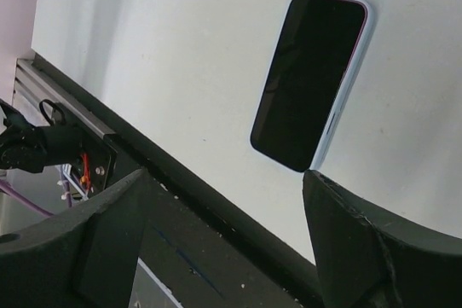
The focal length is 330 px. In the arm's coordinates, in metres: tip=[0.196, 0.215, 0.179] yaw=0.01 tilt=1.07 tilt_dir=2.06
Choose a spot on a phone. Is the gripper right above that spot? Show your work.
Phone: pixel (326, 28)
Going straight down, the gripper lands at: (354, 157)
Gap right in the picture ≈ -0.016 m
Gap up in the picture ≈ 0.105 m
Picture right, in the arm's axes = (cos(yaw), sin(yaw)) = (cos(0.01), sin(0.01)) = (1.000, 0.010)
Picture up, in the arm's axes = (-sin(yaw), cos(yaw)) = (-0.010, 1.000)
Move = gap right × picture right + gap up × picture up = -0.016 × (1.000, 0.010) + 0.105 × (-0.010, 1.000) = (-0.017, 0.105) m
Goal = tip + move = (0.196, 0.215) + (-0.017, 0.105) = (0.179, 0.320) m
Distance to move = √((-0.017)² + 0.105²) = 0.106 m
Lined up (within 0.02 m)? 0.106 ≥ 0.02, so no
